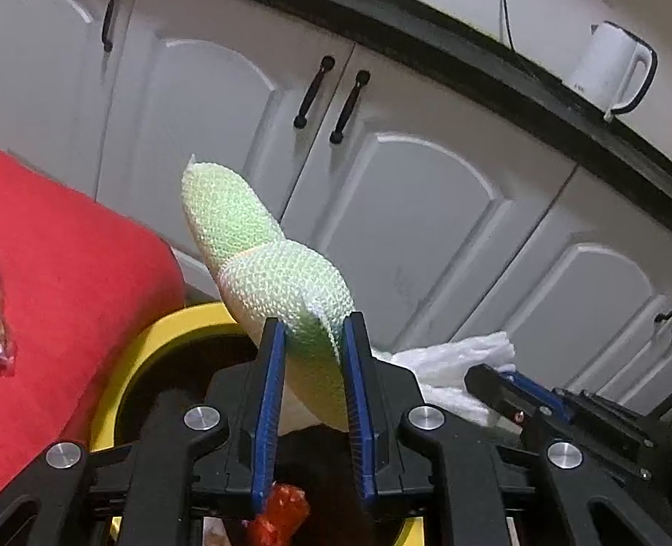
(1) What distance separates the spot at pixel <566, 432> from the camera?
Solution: It's about 17.7 cm away.
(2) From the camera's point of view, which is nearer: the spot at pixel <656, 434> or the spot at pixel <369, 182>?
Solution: That's the spot at pixel <656, 434>.
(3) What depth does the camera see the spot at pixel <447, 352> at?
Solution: Its depth is about 23.3 cm.
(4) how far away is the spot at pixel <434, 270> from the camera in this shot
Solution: Looks like 77.6 cm.
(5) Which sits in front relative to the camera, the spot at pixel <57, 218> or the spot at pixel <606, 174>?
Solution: The spot at pixel <57, 218> is closer.
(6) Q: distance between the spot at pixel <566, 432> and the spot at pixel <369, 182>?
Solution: Just about 57.8 cm.
